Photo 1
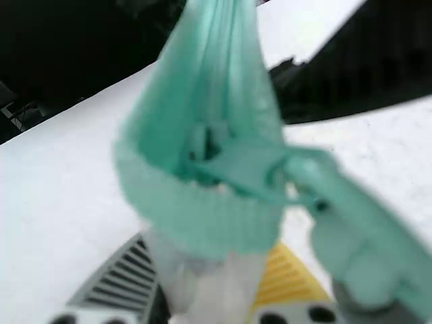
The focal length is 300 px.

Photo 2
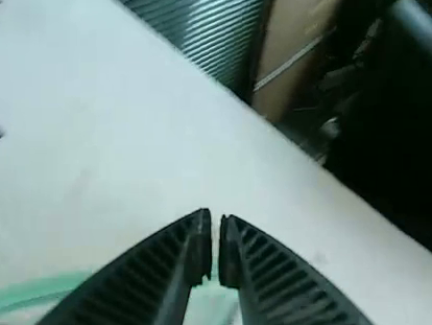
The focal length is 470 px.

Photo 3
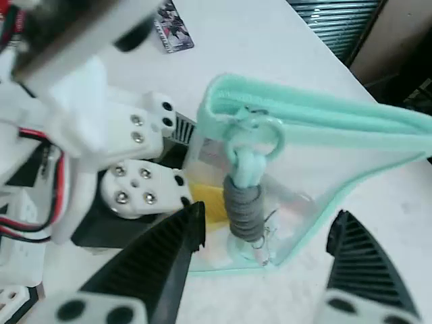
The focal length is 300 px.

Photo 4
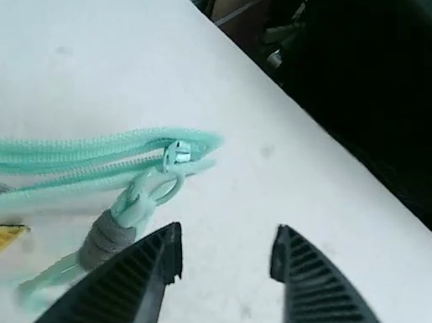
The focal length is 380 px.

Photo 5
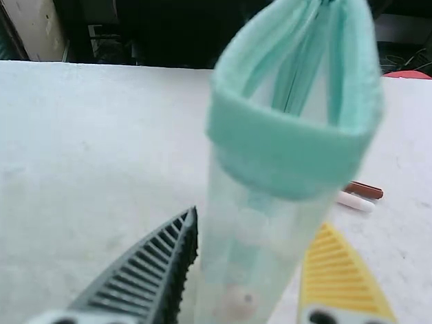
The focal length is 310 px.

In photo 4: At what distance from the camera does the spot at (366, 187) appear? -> 48.9 centimetres
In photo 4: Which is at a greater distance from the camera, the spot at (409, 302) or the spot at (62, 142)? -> the spot at (409, 302)
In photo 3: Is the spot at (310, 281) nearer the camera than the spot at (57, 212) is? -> nope
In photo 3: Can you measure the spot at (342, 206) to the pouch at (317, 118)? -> 27.3 centimetres
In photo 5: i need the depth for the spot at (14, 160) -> 31.8 centimetres
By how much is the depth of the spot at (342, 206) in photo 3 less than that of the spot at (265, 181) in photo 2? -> 16.0 centimetres
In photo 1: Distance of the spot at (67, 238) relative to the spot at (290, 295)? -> 29.8 centimetres
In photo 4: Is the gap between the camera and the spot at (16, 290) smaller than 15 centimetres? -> nope
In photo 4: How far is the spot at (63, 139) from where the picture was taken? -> 36.7 centimetres
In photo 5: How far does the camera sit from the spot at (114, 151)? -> 33.7 centimetres
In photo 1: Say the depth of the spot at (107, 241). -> 30.3 centimetres
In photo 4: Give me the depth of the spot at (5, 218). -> 30.7 centimetres
